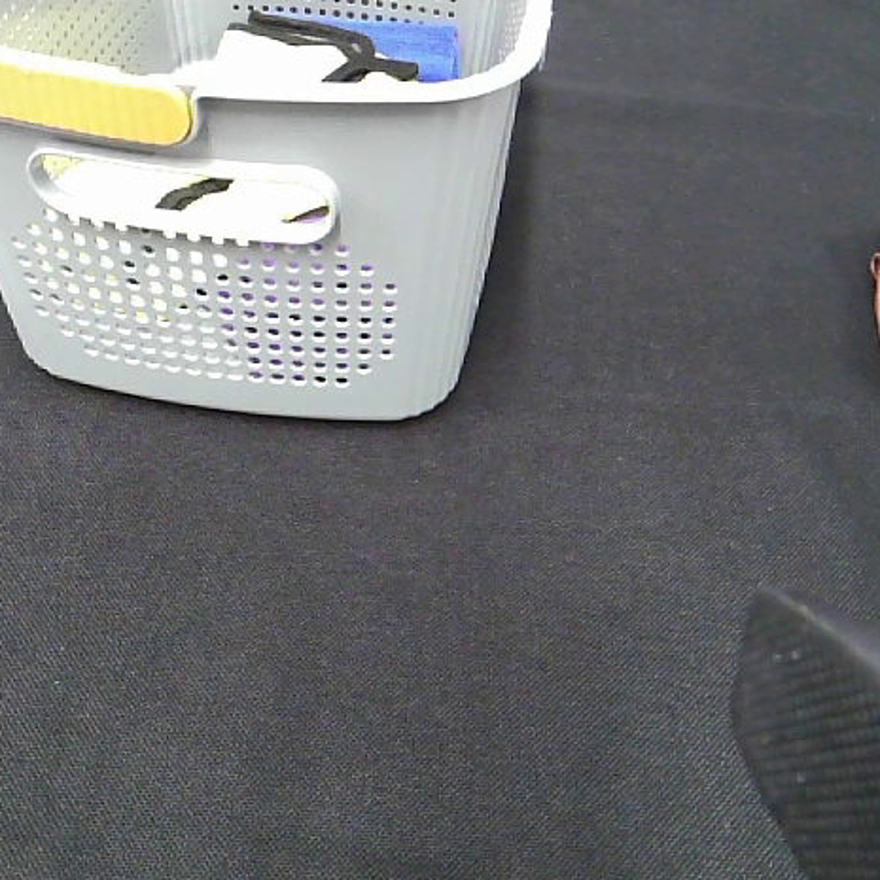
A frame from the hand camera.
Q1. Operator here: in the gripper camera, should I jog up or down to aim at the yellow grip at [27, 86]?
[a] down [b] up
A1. b

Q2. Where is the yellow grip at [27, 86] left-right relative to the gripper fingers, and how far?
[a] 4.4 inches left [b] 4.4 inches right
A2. a

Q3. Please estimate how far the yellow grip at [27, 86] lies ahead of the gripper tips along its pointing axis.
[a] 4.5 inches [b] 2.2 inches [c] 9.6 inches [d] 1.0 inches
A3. c

